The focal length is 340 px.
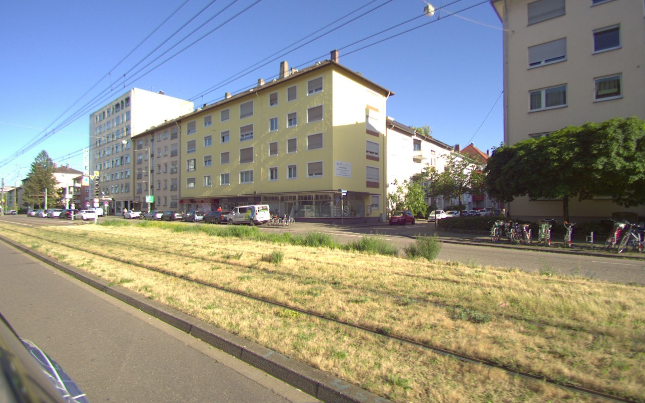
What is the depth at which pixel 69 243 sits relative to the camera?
13.9 metres

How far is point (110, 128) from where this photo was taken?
73.8 m

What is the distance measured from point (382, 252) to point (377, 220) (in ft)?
94.8

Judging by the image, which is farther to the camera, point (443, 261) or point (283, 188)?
point (283, 188)

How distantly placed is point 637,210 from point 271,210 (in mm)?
30801

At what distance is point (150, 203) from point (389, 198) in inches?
1478

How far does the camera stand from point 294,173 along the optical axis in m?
36.7

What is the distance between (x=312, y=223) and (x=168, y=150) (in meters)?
34.6

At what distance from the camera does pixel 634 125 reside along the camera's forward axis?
537 inches

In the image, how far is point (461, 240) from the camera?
1718cm

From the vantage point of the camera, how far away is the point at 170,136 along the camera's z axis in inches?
2197

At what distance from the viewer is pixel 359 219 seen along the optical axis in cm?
3609

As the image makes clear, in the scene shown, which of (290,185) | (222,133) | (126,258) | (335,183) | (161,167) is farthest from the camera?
(161,167)

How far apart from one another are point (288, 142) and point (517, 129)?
2216cm

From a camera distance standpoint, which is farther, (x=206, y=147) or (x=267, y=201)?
(x=206, y=147)

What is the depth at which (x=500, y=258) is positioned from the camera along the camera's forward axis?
37.0 feet

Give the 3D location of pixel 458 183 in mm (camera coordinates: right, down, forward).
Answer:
(9276, -1054, 22001)

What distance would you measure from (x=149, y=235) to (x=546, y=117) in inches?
962

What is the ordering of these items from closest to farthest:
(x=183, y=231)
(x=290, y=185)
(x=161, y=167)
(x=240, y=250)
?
1. (x=240, y=250)
2. (x=183, y=231)
3. (x=290, y=185)
4. (x=161, y=167)

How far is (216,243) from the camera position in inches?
535

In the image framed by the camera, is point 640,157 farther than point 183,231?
No

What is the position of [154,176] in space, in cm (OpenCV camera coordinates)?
(-2911, -418, 5970)

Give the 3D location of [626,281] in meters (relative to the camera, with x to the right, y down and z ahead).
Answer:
(6.72, 1.71, 7.30)
